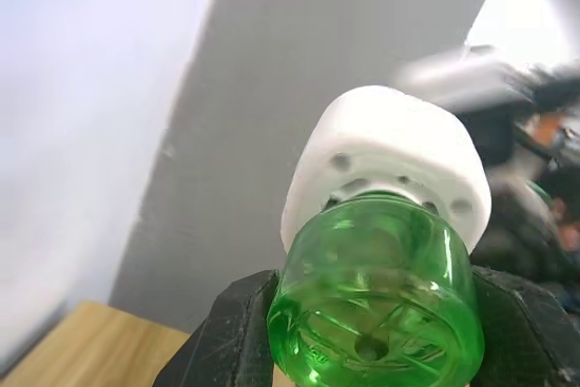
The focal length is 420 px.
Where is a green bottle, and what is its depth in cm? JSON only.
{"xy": [373, 325], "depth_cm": 8.1}
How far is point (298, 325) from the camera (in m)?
0.081
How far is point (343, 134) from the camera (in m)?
0.107
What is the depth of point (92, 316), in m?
0.511
